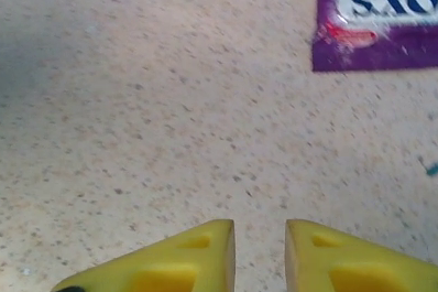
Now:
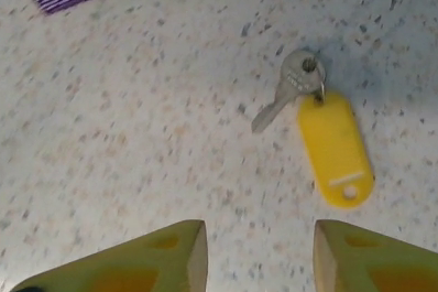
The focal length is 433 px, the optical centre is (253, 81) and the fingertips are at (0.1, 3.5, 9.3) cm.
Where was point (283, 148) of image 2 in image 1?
out of view
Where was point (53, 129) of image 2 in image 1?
[292, 133]
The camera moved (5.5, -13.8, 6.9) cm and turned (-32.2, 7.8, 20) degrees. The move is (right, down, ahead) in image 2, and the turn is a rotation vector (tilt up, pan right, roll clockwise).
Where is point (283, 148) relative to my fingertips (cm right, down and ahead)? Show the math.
Match in image 1: out of view, so can't triangulate
Depth by eye ≈ 17.6 cm
Right of the camera = (x - centre x) × depth / focal length = (283 - 253) × 17.6 / 433 = 1.2 cm
Down from the camera = (y - centre y) × depth / focal length = (148 - 81) × 17.6 / 433 = 2.7 cm
From the fingertips = (right, down, depth) - fingertips = (1.2, 2.7, 17.6) - (0.1, 3.5, 9.3) = (1.1, -0.8, 8.3) cm
Between the fingers? no
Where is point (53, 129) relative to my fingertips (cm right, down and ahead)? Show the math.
Match in image 1: (292, 133)
Lens distortion: small
Corrected for the turn = (292, 133) rotated by (32.2, -7.8, -20) degrees = (204, -127)
Parallax in y = -127 - 129 = -256 px
Pixels from centre = -127 - 81 = -208 px
Depth = (focal length × move down - pixels from centre × move ahead) / parallax = (433 × (-13.8) - (-208) × 6.9) / (-256) = (-5975.4 - (-1435.2)) / (-256) = -4540.2 / (-256) = 17.7 cm
Right of the camera = (x - centre x) × depth / focal length = (53 - 253) × 17.7 / 433 = -8.2 cm
Down from the camera = (y - centre y) × depth / focal length = (129 - 81) × 17.7 / 433 = 2.0 cm
From the fingertips = (right, down, depth) - fingertips = (-8.2, 2.0, 17.7) - (0.1, 3.5, 9.3) = (-8.3, -1.5, 8.4) cm
Between the fingers? no
